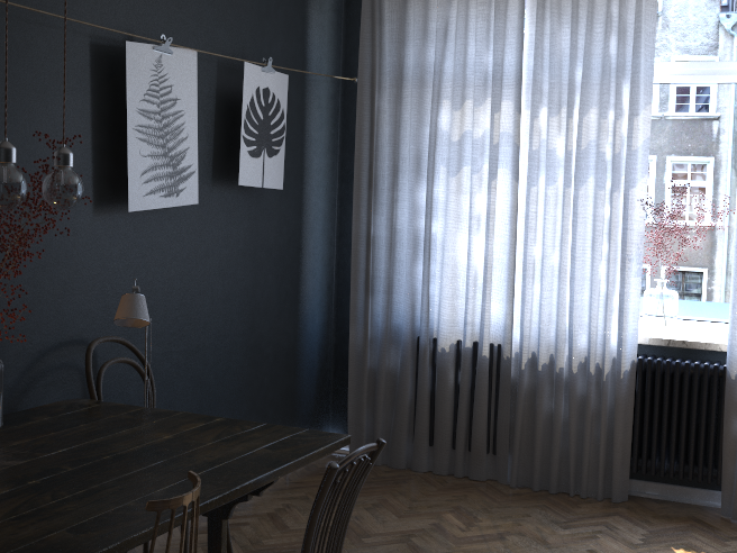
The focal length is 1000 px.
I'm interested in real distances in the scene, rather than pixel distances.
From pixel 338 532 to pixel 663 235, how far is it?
2.70m

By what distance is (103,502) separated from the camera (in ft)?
8.19

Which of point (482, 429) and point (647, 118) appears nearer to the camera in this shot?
point (647, 118)

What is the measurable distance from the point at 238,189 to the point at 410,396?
1514mm

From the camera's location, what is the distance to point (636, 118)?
481cm

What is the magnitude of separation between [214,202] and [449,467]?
1.95 m

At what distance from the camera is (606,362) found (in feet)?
16.2

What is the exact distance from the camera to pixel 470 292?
208 inches

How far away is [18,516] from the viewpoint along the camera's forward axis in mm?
2384

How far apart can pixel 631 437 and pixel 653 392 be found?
257 mm

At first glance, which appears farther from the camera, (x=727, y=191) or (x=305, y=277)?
(x=305, y=277)

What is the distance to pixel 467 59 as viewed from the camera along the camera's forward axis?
524 centimetres

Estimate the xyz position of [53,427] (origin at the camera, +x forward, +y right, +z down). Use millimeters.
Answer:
(3252, -1000, 481)

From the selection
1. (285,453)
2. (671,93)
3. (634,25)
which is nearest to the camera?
(285,453)

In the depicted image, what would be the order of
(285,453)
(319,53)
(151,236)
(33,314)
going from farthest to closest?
(319,53) > (151,236) > (33,314) > (285,453)

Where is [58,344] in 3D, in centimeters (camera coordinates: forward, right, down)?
(382, -115, 25)

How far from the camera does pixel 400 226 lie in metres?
5.46

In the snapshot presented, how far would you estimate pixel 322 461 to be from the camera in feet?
18.5

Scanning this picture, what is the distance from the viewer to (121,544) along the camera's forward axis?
223 centimetres

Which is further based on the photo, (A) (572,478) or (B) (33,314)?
(A) (572,478)

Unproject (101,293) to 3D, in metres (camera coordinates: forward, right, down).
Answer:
(4.01, -1.05, 0.07)

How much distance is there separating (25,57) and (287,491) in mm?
2501

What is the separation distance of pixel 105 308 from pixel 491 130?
2204 millimetres
